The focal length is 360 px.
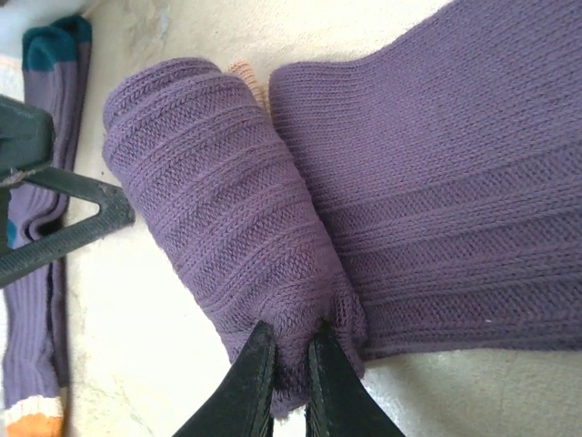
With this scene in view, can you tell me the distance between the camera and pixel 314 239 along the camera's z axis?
3.54 inches

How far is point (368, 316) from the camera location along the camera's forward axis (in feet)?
0.321

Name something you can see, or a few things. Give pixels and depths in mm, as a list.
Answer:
- half-rolled sock [218, 210]: 87 mm

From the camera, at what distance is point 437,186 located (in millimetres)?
88

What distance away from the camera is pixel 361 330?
0.305 ft

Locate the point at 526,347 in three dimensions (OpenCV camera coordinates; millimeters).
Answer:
(52, 29, 78)

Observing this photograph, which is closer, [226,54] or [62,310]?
[226,54]

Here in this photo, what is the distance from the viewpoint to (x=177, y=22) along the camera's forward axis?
0.185m

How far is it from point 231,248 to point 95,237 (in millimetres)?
100

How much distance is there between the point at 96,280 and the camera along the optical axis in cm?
21.4

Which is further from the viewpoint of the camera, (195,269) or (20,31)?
(20,31)

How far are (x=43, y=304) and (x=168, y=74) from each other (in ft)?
0.729

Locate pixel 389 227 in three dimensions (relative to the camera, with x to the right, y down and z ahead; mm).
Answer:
(27, 3, 95)

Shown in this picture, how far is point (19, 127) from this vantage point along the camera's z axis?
96mm

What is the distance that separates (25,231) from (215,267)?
220mm

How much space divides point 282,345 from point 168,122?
0.059 m

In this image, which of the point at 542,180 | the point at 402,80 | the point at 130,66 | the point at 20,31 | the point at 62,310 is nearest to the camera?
the point at 542,180

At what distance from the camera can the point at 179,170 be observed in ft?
0.288
